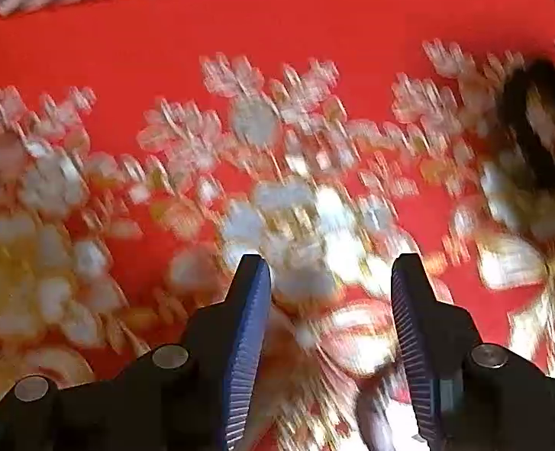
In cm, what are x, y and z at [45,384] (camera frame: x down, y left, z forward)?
(3.2, 4.5, 7.9)

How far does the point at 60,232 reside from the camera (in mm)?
163

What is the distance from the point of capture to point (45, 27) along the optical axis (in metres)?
0.20

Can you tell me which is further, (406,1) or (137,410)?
(406,1)

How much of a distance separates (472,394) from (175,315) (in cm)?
10.8

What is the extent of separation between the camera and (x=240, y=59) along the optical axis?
0.20 m

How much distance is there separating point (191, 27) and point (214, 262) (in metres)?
0.11

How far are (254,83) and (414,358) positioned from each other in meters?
0.14

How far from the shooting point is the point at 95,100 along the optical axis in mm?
184

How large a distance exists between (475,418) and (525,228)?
0.14 m

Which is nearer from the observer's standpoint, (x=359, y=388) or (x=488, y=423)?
(x=488, y=423)

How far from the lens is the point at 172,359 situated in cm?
8.6

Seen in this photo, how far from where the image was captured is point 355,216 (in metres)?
0.17

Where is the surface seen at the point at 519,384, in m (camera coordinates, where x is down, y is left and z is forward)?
(0.028, -0.039, 0.068)

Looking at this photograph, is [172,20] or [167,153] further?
[172,20]

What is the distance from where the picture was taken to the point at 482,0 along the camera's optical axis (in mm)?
229

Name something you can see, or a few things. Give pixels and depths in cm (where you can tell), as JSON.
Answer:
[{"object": "dark beaded bracelet", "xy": [386, 448]}, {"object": "scrunchie", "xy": [546, 123], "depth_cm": 20.0}]

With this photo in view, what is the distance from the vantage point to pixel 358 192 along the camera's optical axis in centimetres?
17.9
